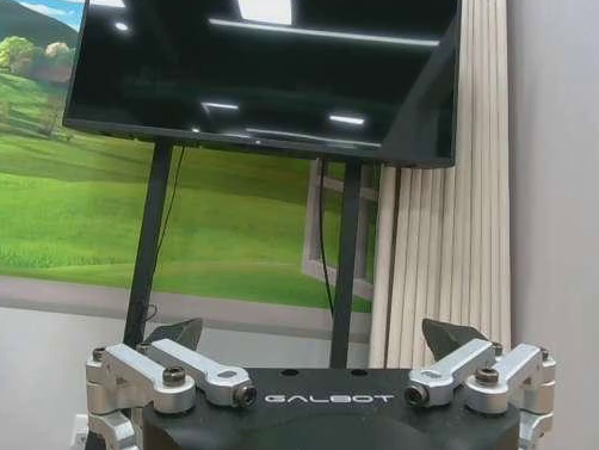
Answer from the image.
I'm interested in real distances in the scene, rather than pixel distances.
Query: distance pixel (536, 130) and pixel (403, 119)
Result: 0.40 m
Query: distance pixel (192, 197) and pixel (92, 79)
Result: 0.41 m
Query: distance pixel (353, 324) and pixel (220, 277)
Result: 0.40 m
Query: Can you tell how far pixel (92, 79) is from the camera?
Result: 1.13 m
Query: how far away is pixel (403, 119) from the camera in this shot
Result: 1.16 m
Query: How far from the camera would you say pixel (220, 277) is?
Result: 1.32 m
